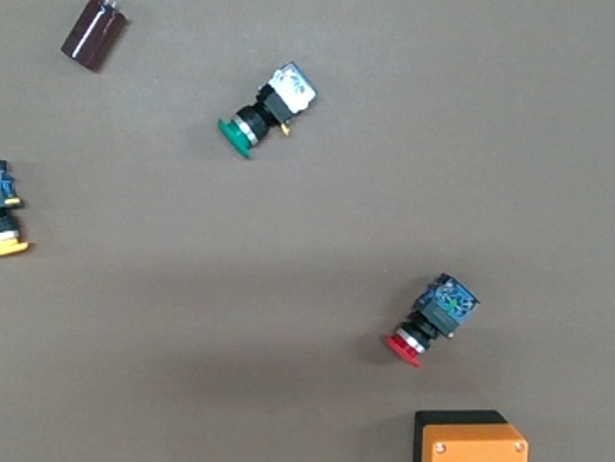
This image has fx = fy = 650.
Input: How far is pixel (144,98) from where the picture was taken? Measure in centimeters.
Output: around 53.5 cm
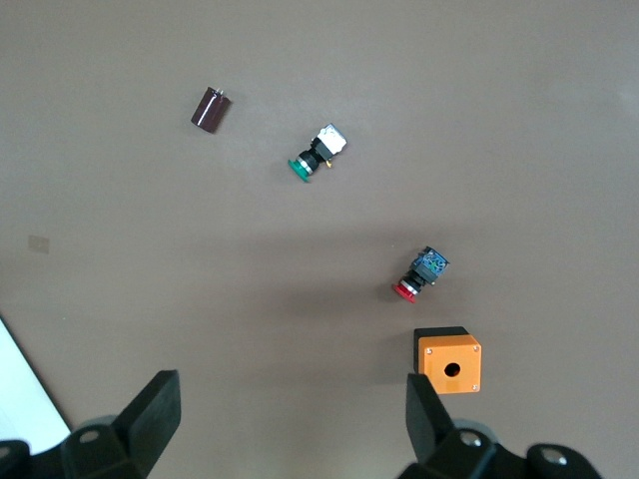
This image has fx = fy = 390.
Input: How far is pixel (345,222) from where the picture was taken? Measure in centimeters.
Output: around 54.7 cm
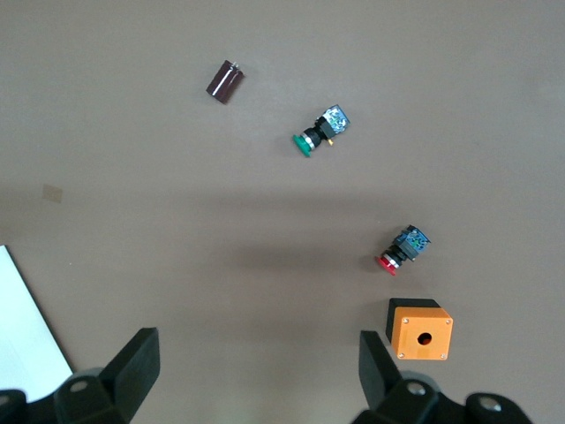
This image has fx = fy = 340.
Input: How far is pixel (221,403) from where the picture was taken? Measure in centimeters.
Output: around 60.5 cm
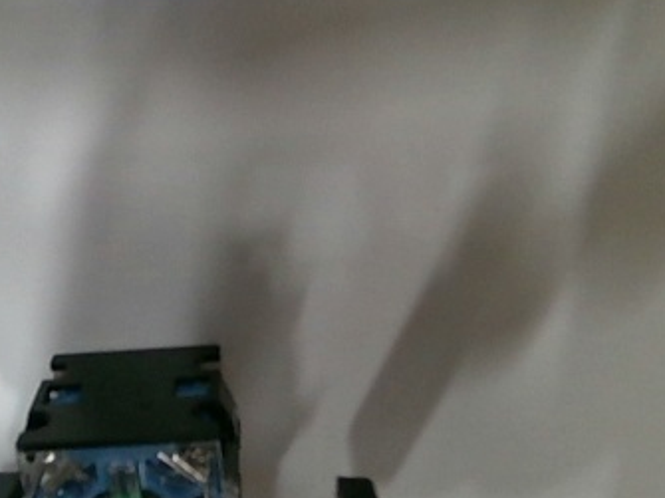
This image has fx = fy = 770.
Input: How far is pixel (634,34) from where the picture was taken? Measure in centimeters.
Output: around 12.0 cm
